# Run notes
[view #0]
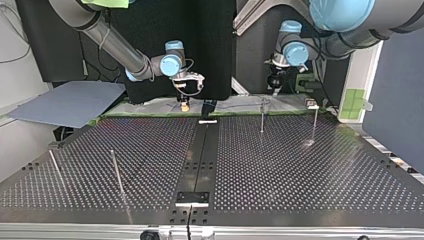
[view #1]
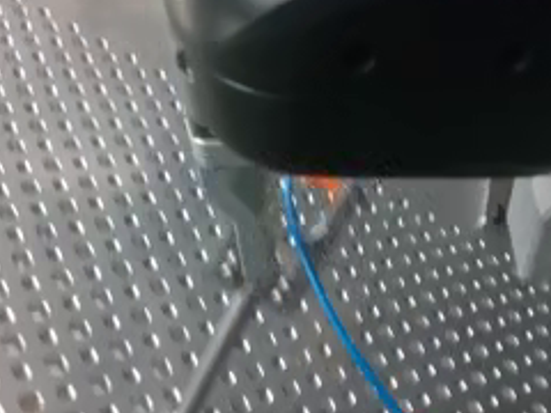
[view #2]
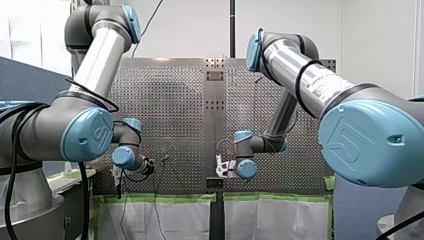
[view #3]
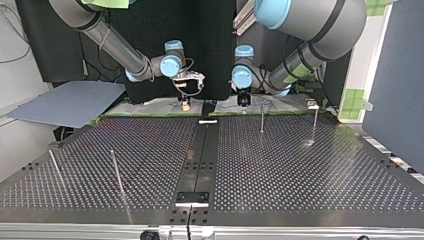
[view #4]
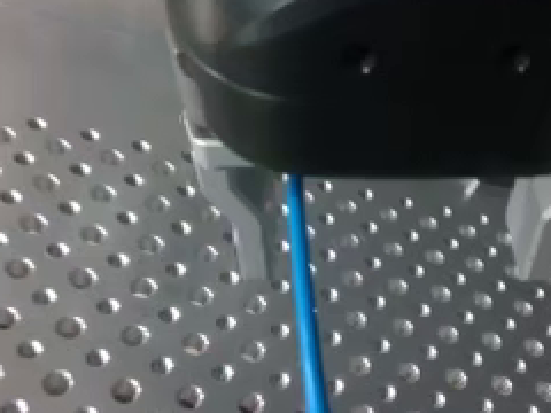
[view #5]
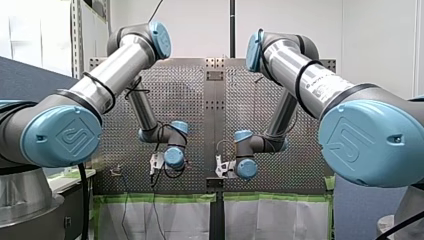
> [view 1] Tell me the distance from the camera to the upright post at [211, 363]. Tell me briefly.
Estimated at 27.5 cm.
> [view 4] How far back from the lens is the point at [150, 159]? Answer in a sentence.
The point at [150, 159] sits about 29.3 cm away.
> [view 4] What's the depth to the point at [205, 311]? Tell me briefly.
Close to 25.1 cm.
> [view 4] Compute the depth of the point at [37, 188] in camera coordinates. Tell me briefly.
Roughly 26.8 cm.
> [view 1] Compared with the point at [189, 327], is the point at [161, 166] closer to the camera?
No.
